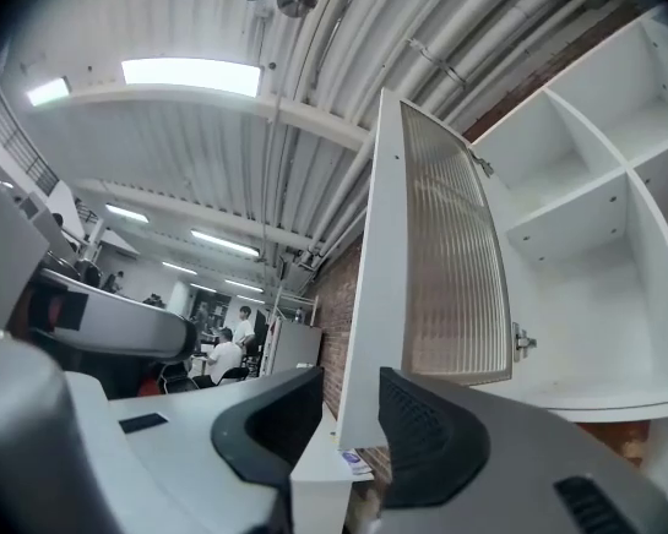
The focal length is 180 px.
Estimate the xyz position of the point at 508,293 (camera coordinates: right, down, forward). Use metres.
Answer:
(0.278, 0.039, 0.222)

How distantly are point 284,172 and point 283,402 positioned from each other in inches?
85.21

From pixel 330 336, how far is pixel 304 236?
166.3 cm

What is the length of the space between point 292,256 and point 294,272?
37.4 cm

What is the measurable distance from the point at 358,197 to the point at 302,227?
144.1 cm

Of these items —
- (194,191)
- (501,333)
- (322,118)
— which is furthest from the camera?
(194,191)

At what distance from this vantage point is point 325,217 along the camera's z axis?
185.6 cm

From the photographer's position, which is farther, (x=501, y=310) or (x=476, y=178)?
(x=476, y=178)

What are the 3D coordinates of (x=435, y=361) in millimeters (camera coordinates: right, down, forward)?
(92, 87, 142)

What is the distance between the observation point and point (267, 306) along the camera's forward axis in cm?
413.5

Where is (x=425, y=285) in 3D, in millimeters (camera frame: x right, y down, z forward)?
(89, 18, 166)

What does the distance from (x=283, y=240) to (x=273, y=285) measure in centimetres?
142.1

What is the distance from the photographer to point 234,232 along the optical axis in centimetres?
294.5

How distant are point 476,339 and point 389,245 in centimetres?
15.7

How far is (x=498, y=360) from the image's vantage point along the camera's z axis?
17.2cm

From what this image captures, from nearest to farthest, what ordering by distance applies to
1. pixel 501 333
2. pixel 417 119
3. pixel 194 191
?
pixel 501 333, pixel 417 119, pixel 194 191

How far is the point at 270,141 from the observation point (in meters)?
1.407

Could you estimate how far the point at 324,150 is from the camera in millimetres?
1561

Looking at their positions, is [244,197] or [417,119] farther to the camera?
[244,197]

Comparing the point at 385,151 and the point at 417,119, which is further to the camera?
the point at 417,119

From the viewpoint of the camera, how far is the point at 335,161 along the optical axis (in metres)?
1.647

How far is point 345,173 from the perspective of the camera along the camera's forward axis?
174.5 centimetres

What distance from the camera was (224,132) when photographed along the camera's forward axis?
147.3 cm
